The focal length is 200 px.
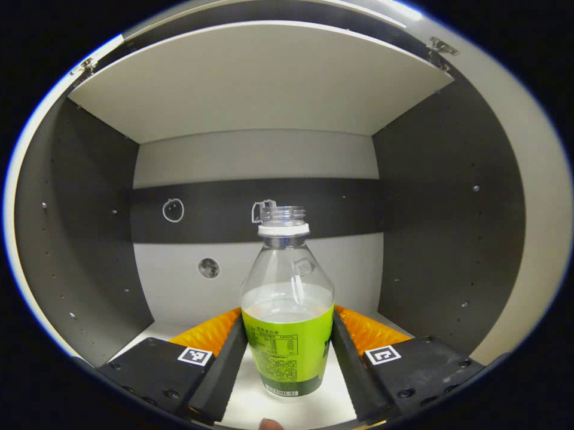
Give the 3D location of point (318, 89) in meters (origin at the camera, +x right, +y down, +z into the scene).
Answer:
(0.044, -0.196, 0.208)

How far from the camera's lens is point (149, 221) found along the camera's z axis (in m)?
0.293

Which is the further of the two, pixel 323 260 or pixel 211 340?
pixel 323 260

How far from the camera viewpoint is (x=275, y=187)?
326 mm

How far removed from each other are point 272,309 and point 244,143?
1.053 feet

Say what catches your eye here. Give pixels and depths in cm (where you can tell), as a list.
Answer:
- shelf board (259, 77): 17.8 cm
- clear bottle (287, 334)

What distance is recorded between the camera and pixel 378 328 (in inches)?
3.48

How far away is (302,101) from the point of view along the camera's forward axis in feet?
0.791

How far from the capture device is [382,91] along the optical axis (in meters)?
0.191

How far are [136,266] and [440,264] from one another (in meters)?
0.524

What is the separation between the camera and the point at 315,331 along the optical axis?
0.305 ft

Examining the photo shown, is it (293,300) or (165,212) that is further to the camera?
(165,212)

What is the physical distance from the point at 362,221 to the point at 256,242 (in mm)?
200

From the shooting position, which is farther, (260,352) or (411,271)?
(411,271)

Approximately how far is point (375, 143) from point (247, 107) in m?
0.267

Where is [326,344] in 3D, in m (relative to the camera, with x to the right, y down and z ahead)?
(0.027, 0.103, 0.103)

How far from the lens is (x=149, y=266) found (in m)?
0.288

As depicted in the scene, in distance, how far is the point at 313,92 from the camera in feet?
0.709
